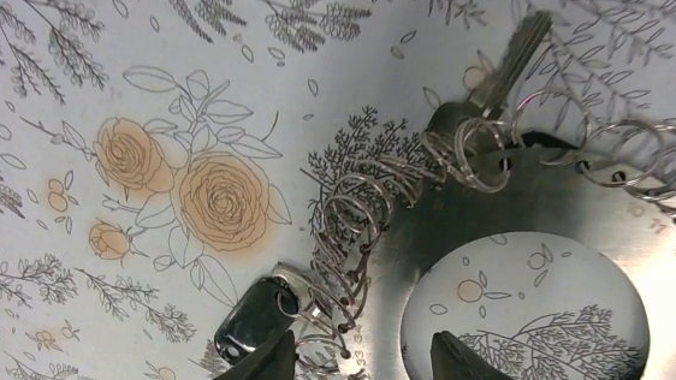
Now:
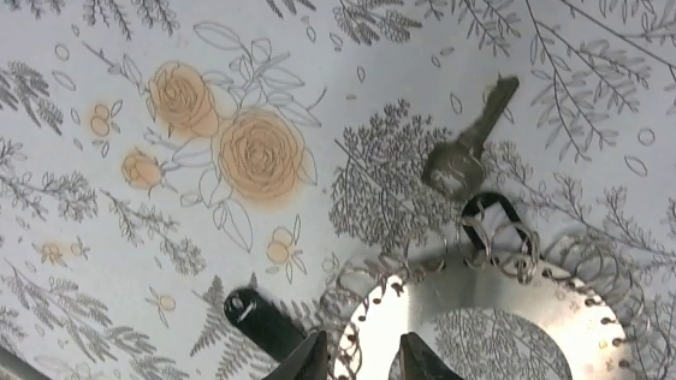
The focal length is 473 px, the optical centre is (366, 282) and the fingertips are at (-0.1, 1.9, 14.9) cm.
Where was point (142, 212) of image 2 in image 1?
[119, 284]
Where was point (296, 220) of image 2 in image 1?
[278, 267]
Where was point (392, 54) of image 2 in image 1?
[344, 55]
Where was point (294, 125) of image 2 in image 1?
[252, 161]
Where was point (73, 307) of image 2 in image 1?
out of view
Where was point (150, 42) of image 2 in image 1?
[85, 102]
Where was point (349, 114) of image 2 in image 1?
[310, 136]
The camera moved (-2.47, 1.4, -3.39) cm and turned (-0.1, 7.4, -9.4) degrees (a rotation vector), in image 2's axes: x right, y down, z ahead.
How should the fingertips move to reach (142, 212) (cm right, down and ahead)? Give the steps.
In image 1: (119, 284)
Lens distortion: small
Without the rotation = (119, 284) rotated by (0.1, -7.4, 9.4) degrees = (39, 234)
Shift in x = 39 - 142 = -103 px
Pixels from centre = 39 - 366 = -327 px
Depth = (focal length * move right - pixels from centre * move ahead) / shift = (473 * (-2.47) - (-327) * (-3.39)) / (-103) = (-1168.31 - 1108.53) / (-103) = -2276.84 / (-103) = 22.1 cm
Right of the camera = (x - centre x) * depth / focal length = (142 - 366) * 22.1 / 473 = -10.5 cm
Down from the camera = (y - centre y) * depth / focal length = (212 - 282) * 22.1 / 473 = -3.3 cm
Offset = (right, down, depth) - fingertips = (-10.5, -3.3, 22.1) - (-0.1, 1.9, 14.9) = (-10.4, -5.2, 7.2) cm
Would the fingertips close on that exact spot? no
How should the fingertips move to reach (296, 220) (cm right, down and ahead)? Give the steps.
In image 1: (278, 267)
Lens distortion: small
Without the rotation = (278, 267) rotated by (0.1, -7.4, 9.4) degrees = (217, 246)
Shift in x = 217 - 296 = -79 px
Pixels from centre = 217 - 366 = -149 px
Depth = (focal length * move right - pixels from centre * move ahead) / shift = (473 * (-2.47) - (-149) * (-3.39)) / (-79) = (-1168.31 - 505.11) / (-79) = -1673.42 / (-79) = 21.2 cm
Right of the camera = (x - centre x) * depth / focal length = (296 - 366) * 21.2 / 473 = -3.1 cm
Down from the camera = (y - centre y) * depth / focal length = (220 - 282) * 21.2 / 473 = -2.8 cm
Offset = (right, down, depth) - fingertips = (-3.1, -2.8, 21.2) - (-0.1, 1.9, 14.9) = (-3.0, -4.7, 6.3) cm
Would the fingertips close on that exact spot? no
